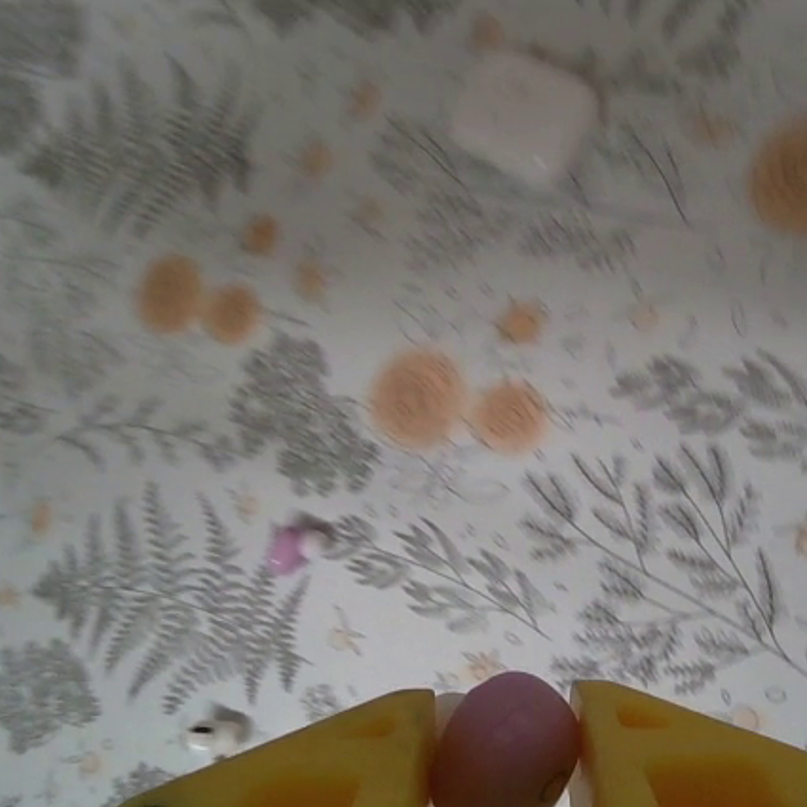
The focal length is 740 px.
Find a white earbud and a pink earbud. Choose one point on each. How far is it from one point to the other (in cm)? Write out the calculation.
White earbud: at (219, 730), depth ≈ 31.0 cm
Pink earbud: at (287, 547), depth ≈ 30.2 cm
Difference in the image plane ≈ 8.4 cm
Depth difference = 31.0 − 30.2 = 0.8 cm
Distance = √(difference in the image plane² + depth difference²) = √(8.4² + 0.8²) = 8.4 cm
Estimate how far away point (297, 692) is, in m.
0.31
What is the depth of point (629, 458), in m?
0.28
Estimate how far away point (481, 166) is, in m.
0.31
